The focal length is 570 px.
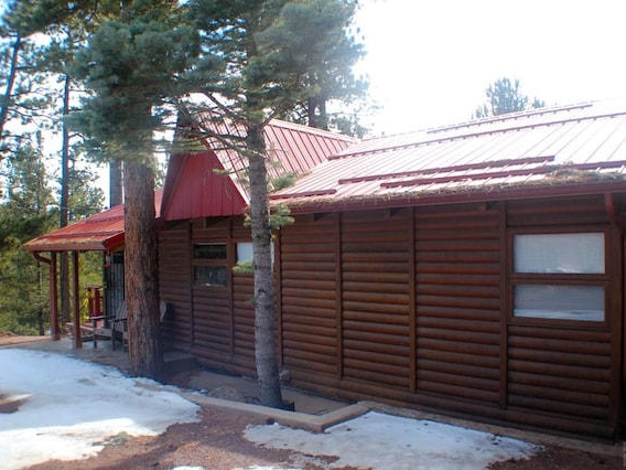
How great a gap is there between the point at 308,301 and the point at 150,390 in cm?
252

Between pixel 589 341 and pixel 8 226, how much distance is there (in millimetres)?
17741

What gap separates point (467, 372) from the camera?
6.31 metres

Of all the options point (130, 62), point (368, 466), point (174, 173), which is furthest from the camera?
point (174, 173)

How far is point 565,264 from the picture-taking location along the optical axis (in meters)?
5.55

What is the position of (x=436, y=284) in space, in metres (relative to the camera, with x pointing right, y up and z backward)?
(1.43, -0.57, -6.61)

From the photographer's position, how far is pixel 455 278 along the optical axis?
643cm

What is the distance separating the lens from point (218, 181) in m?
9.43

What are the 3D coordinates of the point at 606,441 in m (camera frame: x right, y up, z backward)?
(2.71, -1.91, -5.27)

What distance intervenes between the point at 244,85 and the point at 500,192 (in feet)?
9.71

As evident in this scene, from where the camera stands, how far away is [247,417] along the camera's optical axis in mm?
6462

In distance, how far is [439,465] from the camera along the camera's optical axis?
487 cm

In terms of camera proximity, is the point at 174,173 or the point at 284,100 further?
the point at 174,173

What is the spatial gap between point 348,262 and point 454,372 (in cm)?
199

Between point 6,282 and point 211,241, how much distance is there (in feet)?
81.8

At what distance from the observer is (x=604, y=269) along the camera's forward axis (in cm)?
529

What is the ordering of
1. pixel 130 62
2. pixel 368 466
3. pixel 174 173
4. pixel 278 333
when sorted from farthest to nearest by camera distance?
pixel 174 173 → pixel 278 333 → pixel 130 62 → pixel 368 466

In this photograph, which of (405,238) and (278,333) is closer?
(405,238)

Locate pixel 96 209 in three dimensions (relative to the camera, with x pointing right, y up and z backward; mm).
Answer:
(-11861, 1418, -31351)

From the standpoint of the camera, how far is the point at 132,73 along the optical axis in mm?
6152

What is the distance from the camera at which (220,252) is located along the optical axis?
998 centimetres

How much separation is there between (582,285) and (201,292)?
22.3 feet

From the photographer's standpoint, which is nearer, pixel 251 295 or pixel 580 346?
pixel 580 346
